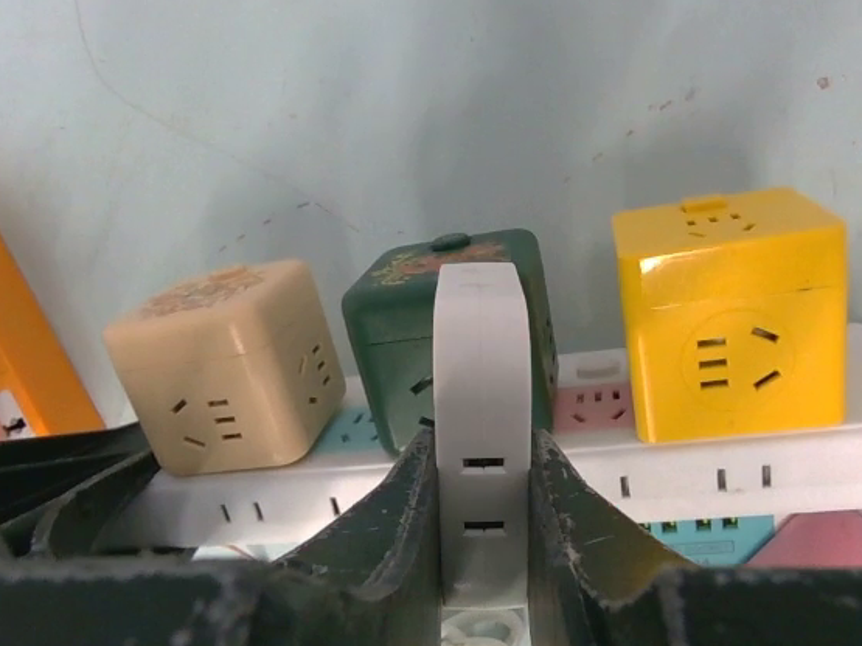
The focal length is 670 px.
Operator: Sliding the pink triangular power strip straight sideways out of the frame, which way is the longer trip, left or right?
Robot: Left
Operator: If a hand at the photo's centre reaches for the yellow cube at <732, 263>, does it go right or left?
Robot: Right
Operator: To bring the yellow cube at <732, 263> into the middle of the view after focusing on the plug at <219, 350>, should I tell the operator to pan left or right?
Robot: Right
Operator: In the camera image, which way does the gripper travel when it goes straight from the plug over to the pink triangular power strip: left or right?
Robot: Right
